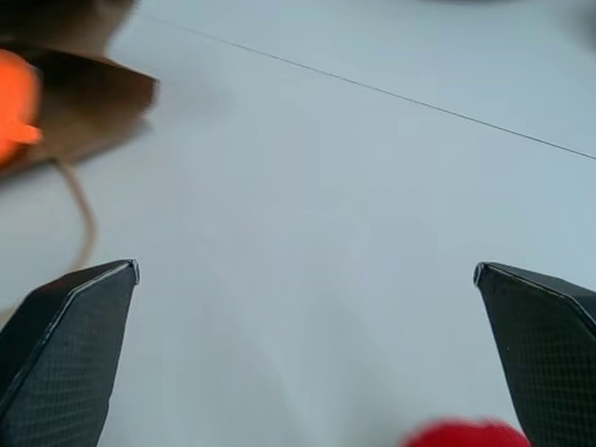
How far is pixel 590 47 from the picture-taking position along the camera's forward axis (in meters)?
0.40

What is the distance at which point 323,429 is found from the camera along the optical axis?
0.543ft

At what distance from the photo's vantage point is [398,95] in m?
0.35

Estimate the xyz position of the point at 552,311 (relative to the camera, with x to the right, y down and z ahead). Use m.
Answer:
(0.040, 0.014, 0.077)

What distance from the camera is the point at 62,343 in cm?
6.6

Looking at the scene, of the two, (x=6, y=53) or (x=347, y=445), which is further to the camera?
(x=6, y=53)

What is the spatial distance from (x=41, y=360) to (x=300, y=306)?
0.487 feet

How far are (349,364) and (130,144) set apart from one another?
189 mm

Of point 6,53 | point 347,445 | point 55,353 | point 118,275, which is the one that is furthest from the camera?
point 6,53

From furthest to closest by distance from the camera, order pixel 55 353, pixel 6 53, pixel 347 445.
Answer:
pixel 6 53, pixel 347 445, pixel 55 353

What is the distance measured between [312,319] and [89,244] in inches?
4.57

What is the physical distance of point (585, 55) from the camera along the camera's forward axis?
39.4 cm

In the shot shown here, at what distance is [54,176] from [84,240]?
5.8cm

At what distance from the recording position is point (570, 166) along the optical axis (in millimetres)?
292

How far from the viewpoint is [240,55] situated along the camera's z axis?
380mm

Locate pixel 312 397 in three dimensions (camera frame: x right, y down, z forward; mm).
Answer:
(5, 63, 175)

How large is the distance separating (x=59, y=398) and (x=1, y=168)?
8.43 inches

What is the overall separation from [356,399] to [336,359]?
1.8 centimetres

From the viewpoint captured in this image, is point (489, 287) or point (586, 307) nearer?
point (586, 307)

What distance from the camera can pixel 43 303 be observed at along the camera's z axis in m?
0.07

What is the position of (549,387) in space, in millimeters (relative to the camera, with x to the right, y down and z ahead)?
(40, 26, 77)

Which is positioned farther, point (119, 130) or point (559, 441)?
point (119, 130)

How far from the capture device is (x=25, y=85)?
0.825 ft
